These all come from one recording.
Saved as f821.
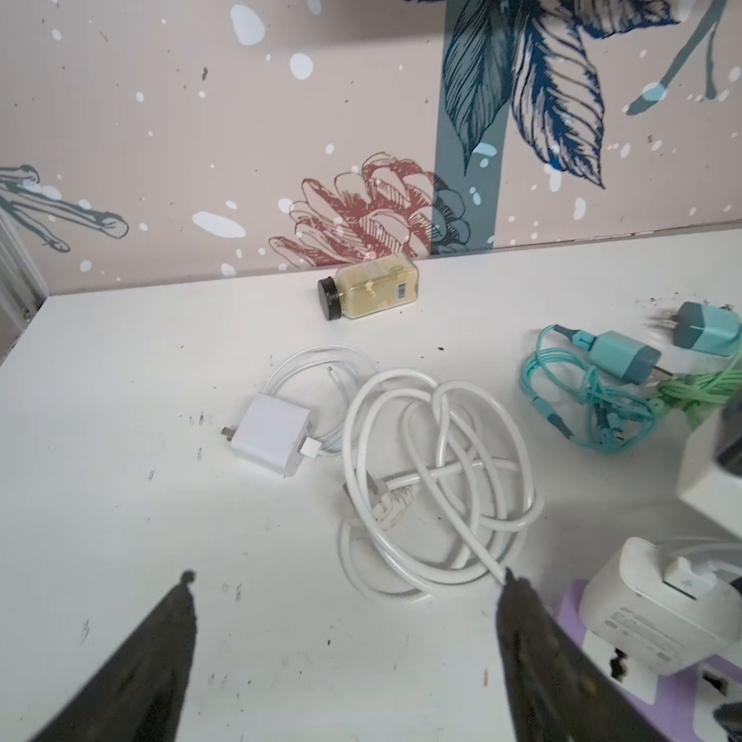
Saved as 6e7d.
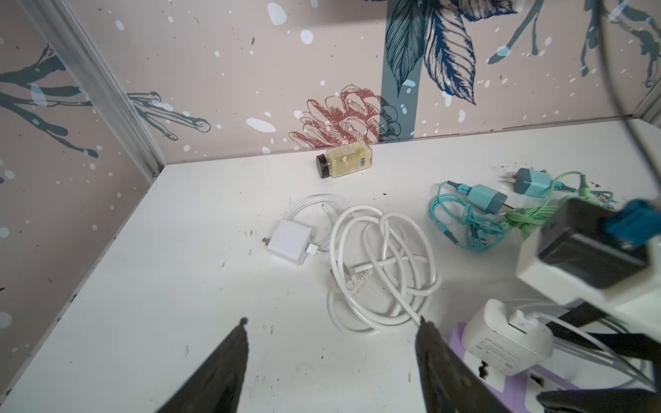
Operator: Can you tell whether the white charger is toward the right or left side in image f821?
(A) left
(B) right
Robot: B
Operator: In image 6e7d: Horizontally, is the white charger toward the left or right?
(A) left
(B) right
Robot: B
